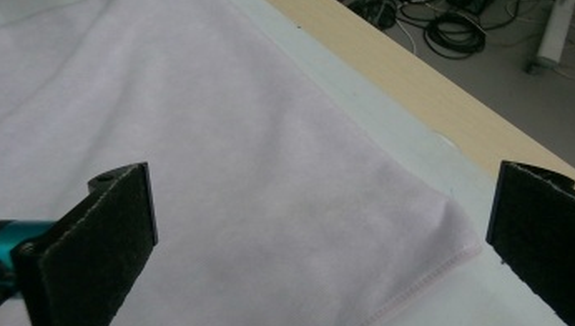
1. Q: distance between point column 368, row 130 and point column 532, row 320 (cm)? Reply in plain English.
They're about 14.4 centimeters apart.
2. how far is it point column 44, row 37 to point column 147, row 110
Use cm. Reply in plain English.
About 12.6 centimeters apart.
3. Between point column 180, row 127 and point column 346, row 218, how far is it (cm)? Reply in plain English.
I'd say 12.7 centimeters.
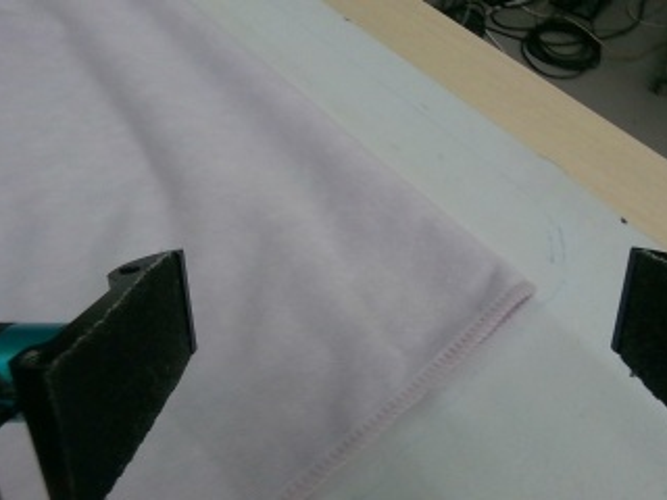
4. Q: distance between point column 459, row 276 and point column 196, row 382 (cm)? Reply in plain English.
They're about 11.4 centimeters apart.
5. how far is it point column 567, row 55 to point column 107, row 326
Use cm. Reply in plain English.
About 146.6 centimeters apart.
6. Between point column 267, row 342 and point column 499, row 96, how far is it (cm)? Reply in plain English.
I'd say 21.0 centimeters.
